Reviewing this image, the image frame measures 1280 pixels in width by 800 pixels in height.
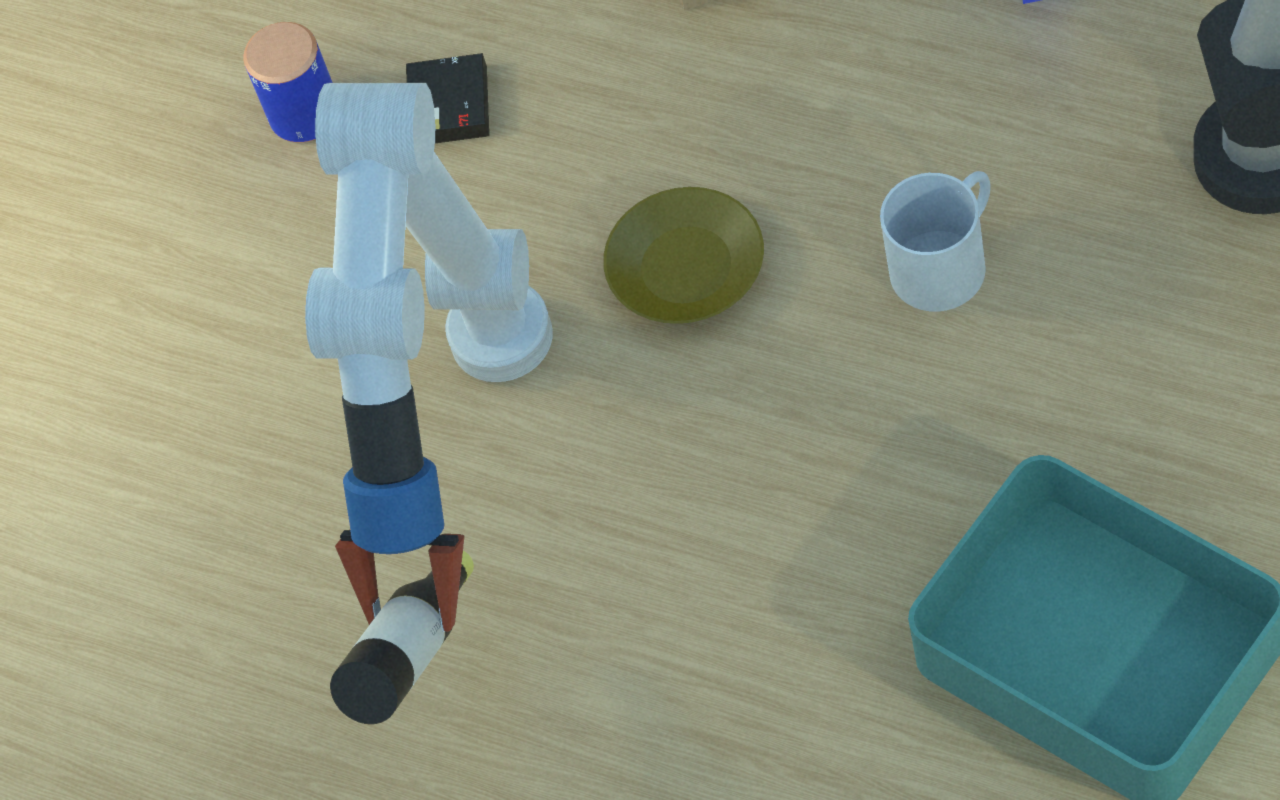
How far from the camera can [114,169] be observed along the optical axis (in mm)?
3437

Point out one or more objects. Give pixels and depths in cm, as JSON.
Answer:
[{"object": "bottle", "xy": [392, 652], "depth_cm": 285.0}, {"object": "bin", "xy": [1097, 629], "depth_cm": 301.1}]

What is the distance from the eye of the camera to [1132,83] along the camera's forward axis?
3.304m

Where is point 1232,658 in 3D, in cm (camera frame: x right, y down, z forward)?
(51.6, 22.5, 297.8)

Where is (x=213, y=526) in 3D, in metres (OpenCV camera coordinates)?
(-0.400, 0.119, 3.206)

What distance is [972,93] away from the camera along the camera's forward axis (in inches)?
130.95

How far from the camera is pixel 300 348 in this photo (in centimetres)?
329.4

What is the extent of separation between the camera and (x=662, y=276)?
3.268m

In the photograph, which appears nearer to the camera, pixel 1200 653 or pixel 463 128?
pixel 1200 653

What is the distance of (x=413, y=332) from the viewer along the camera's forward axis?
2811mm

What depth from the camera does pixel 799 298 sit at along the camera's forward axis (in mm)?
3237

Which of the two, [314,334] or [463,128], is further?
[463,128]

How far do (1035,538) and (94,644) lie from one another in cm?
87.1

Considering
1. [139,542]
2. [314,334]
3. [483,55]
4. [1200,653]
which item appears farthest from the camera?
[483,55]

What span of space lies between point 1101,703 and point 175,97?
45.54 inches

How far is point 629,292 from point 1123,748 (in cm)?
66.0

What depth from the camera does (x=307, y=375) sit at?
327.7 centimetres

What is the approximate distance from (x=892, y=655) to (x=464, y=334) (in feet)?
1.721
